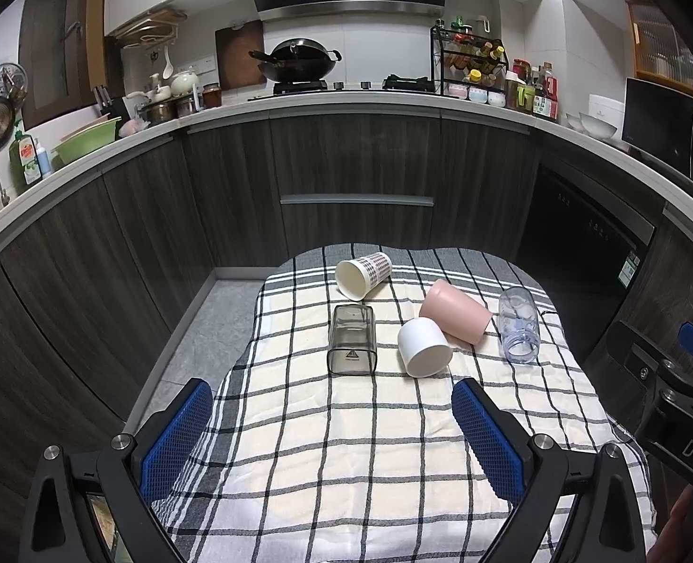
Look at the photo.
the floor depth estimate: 1.10 m
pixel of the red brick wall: Not found
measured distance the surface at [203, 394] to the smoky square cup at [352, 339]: 0.36 m
